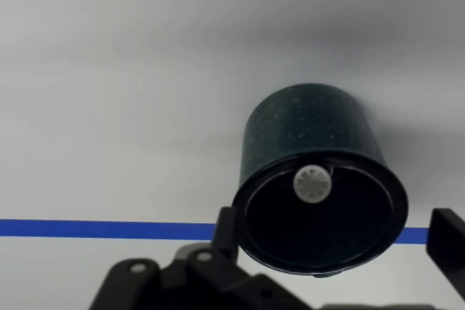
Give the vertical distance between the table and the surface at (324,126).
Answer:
Measured up from the table, the surface at (324,126) is at 2.4 inches.
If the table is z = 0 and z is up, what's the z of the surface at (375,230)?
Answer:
The surface at (375,230) is 3.4 inches above the table.
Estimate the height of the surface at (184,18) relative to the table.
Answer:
Relative to the table, the height of the surface at (184,18) is 0.0 inches.
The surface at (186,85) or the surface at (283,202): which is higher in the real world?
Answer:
The one that's higher is the surface at (283,202).
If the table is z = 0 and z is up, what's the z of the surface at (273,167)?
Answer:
Relative to the table, the height of the surface at (273,167) is 3.5 inches.
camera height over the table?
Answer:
The camera is 9.7 inches above the table.
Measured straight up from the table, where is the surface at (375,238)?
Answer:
Relative to the table, the height of the surface at (375,238) is 3.5 inches.
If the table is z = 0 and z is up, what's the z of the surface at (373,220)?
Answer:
The surface at (373,220) is 3.2 inches above the table.
